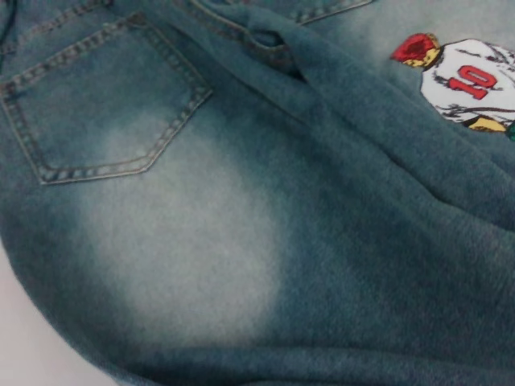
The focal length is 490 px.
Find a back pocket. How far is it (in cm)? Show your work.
Position in the image: (95, 112)
Edge pixels: (25, 154), (187, 61)
Span in pixels = √((187 - 25)² + (154 - 61)²) = 187 px
Actual span ≈ 12.3 cm
Depth = focal length × actual span / span in pixels = 490 × 12.3 / 187 = 32.2 cm
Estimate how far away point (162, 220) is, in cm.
28.2
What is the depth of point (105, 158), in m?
0.308
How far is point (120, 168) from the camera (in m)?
0.304
